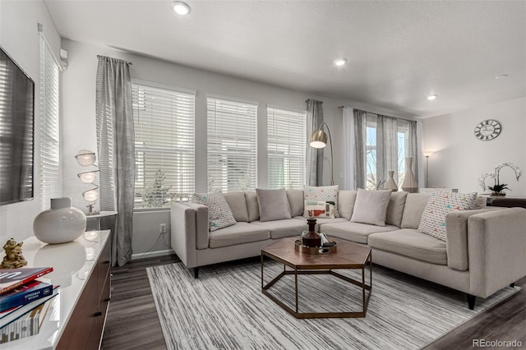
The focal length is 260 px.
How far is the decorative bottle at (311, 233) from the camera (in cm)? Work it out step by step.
Edge pixels: (311, 217), (311, 247)
Actual size ≈ 26.1 cm
Size in the image = 247 - 217 = 30 px
Distance = focal length * actual size / size in the image = 260 * 26.1 / 30 = 226.2 cm
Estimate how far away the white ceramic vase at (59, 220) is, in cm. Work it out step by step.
Edge pixels: (33, 221), (87, 221)
Actual size ≈ 31.9 cm
Size in the image = 87 - 33 = 54 px
Distance = focal length * actual size / size in the image = 260 * 31.9 / 54 = 153.6 cm
